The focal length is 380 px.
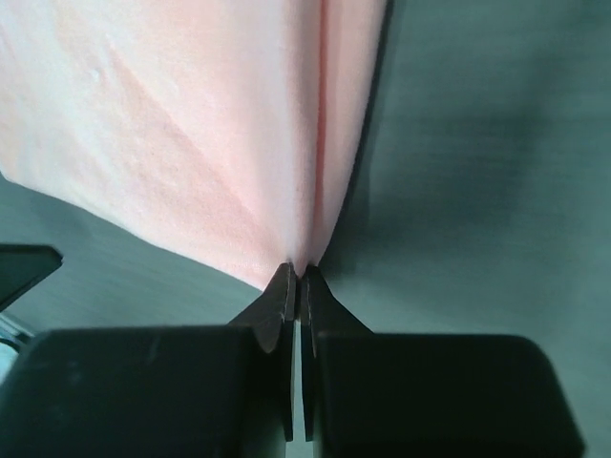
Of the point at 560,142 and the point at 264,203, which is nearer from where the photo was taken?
the point at 560,142

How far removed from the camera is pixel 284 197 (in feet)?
0.43

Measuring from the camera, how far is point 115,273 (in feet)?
0.88

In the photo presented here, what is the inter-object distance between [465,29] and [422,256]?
69mm

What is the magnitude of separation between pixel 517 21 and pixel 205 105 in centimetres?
10.1

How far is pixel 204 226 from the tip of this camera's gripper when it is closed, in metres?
0.05

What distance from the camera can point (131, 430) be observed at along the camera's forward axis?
0.03m

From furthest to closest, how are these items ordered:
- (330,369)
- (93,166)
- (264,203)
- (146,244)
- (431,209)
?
(146,244), (93,166), (264,203), (431,209), (330,369)

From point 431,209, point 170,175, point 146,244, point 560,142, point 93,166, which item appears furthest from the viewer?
point 146,244

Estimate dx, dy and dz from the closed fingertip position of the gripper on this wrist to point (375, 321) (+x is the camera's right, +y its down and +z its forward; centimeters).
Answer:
(3.1, 2.0, 0.3)

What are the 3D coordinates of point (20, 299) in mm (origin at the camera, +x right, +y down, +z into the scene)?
(-348, 86, 450)

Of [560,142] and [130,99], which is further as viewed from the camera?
[130,99]

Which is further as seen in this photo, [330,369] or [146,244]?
[146,244]

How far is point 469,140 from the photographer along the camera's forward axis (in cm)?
10.3

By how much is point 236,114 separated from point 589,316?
0.13 meters

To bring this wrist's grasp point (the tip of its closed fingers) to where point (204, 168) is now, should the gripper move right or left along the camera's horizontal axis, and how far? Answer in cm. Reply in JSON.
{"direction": "left", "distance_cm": 3.9}

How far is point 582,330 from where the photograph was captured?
10.9cm

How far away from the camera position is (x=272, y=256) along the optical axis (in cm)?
15.1

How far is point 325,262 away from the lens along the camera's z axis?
153 mm

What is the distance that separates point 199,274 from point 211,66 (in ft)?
0.39

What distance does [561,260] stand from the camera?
0.341ft

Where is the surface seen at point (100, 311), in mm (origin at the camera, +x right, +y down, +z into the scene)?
(-177, 71, 319)

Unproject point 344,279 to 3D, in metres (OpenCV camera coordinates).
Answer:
(0.015, 0.020, 0.151)

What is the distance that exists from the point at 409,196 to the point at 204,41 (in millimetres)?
86

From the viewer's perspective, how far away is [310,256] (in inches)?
5.46

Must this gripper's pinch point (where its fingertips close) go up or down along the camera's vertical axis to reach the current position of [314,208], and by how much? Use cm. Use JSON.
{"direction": "up", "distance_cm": 2.5}

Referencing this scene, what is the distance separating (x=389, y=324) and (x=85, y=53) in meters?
0.17
